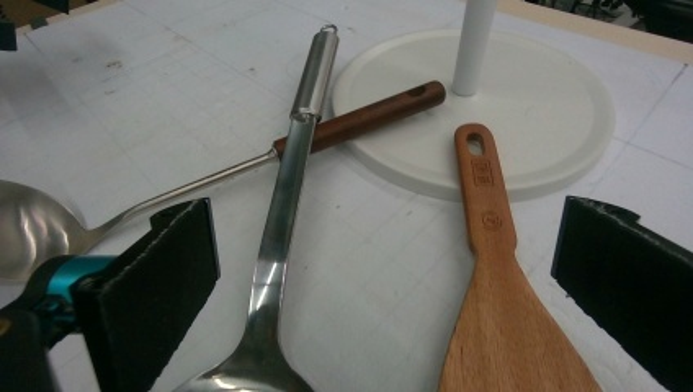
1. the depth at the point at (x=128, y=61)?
I'd say 374 mm.
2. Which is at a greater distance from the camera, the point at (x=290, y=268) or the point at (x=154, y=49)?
My answer is the point at (x=154, y=49).
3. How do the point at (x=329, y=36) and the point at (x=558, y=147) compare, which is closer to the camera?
the point at (x=558, y=147)
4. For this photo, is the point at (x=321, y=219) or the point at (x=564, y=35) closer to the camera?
Should be the point at (x=321, y=219).
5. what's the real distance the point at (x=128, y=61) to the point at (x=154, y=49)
About 30 mm apart.
